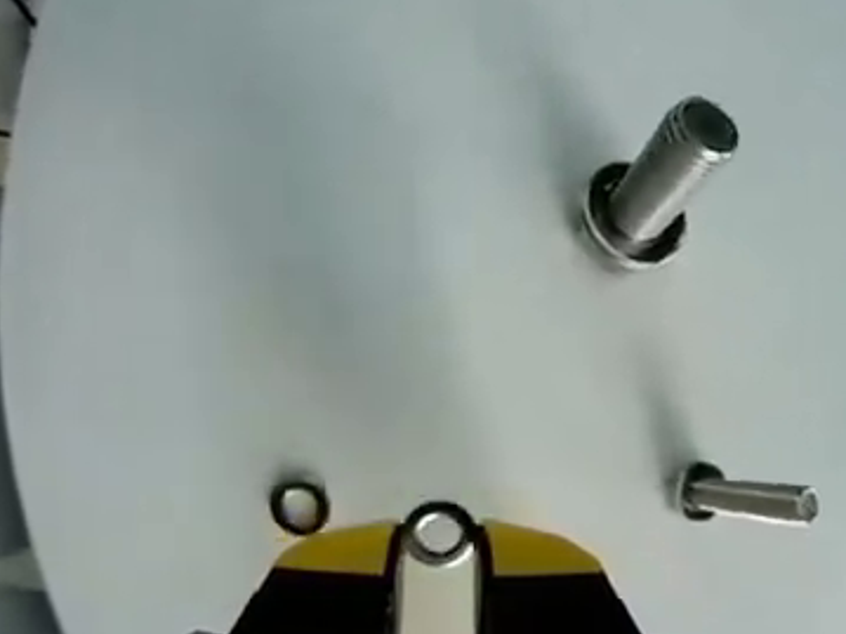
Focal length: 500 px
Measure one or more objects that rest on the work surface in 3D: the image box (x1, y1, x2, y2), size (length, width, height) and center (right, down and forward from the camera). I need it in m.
1. silver metal bolt: [676, 462, 818, 526]; [0.017, 0.012, 0.060]; [0.084, 0.049, 0.111] m
2. silver metal bolt: [582, 97, 738, 269]; [0.032, 0.025, 0.067]; [0.062, -0.032, 0.128] m

